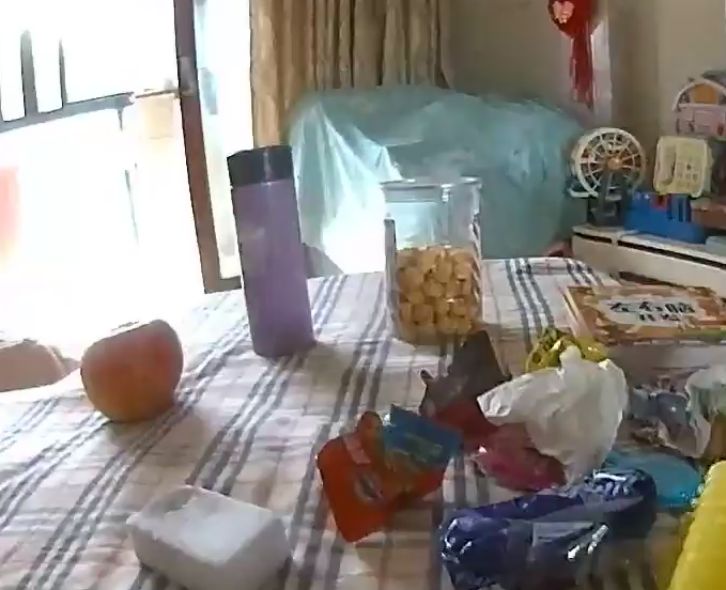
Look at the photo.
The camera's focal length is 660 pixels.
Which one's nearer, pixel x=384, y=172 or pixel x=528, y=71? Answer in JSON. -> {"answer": "pixel x=384, y=172"}
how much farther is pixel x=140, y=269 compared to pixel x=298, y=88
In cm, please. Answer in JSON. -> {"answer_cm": 113}
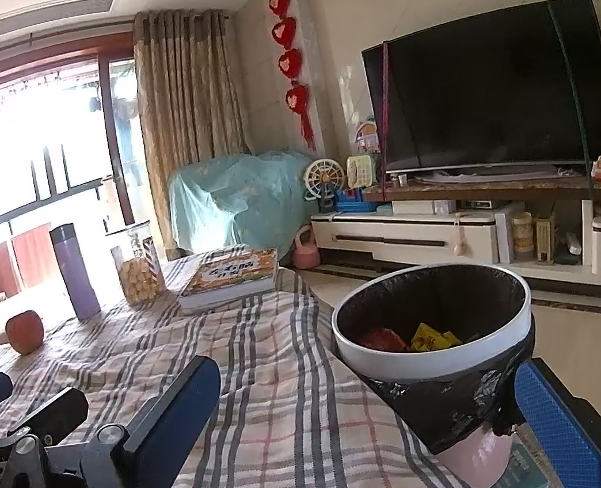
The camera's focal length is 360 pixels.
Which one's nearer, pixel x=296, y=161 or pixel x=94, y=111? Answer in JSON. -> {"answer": "pixel x=296, y=161"}
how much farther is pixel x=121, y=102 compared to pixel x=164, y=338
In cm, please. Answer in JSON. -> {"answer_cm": 226}
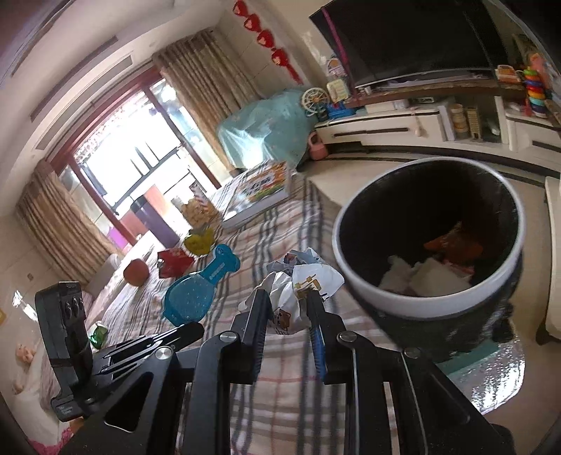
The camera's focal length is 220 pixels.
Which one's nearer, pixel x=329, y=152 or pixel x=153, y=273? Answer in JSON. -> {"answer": "pixel x=153, y=273"}
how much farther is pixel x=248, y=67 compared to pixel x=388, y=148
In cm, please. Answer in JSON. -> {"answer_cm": 85}
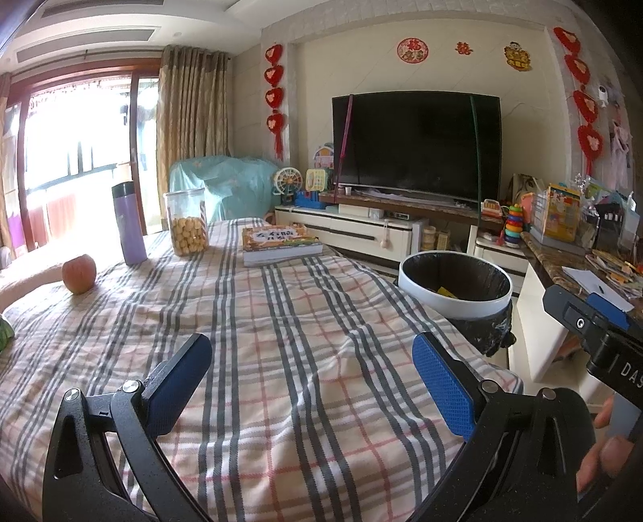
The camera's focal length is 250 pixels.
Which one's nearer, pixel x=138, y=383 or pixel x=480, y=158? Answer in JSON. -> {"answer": "pixel x=138, y=383"}
